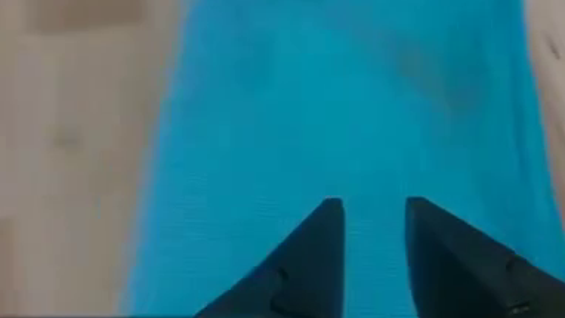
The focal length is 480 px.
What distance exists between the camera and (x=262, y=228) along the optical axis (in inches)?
6.91

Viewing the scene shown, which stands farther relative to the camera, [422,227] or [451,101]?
[451,101]

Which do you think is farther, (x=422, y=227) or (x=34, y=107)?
(x=34, y=107)

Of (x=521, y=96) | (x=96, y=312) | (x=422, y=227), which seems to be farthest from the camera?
(x=521, y=96)

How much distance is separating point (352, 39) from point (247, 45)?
0.046 meters

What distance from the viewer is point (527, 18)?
0.723ft

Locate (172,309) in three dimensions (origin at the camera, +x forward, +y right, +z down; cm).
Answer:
(16.5, -3.6, 5.0)

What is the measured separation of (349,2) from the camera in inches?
8.53

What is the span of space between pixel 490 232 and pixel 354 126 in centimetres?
6.7

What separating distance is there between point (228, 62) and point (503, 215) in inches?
4.99

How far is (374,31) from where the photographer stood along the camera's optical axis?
0.692 ft

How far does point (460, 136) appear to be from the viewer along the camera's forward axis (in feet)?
0.634

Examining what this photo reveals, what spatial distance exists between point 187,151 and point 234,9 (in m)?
0.070

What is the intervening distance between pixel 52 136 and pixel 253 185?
0.077 metres

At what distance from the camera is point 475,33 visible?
0.215 m

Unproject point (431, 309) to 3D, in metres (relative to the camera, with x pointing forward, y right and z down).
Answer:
(0.095, 0.030, 0.030)

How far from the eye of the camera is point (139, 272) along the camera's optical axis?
16.9cm

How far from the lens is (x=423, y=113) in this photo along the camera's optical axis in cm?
19.7

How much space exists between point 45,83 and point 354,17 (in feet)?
0.431

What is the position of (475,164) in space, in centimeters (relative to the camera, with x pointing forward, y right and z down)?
(18.8, 7.8, 0.2)

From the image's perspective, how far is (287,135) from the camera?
7.45 inches

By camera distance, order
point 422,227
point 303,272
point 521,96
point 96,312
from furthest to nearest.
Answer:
point 521,96 → point 96,312 → point 422,227 → point 303,272

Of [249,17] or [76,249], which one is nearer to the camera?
[76,249]
